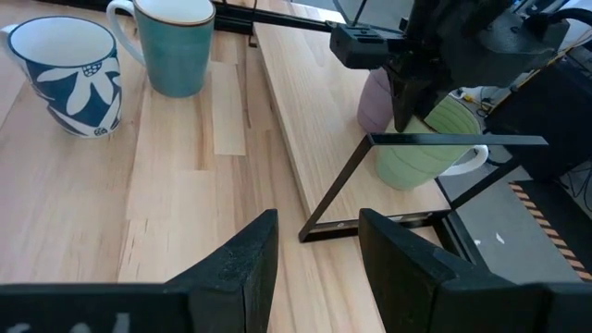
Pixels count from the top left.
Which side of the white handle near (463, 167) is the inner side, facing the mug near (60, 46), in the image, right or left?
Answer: left
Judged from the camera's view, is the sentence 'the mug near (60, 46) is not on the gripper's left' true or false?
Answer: false
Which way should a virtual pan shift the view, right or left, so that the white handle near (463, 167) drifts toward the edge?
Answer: left
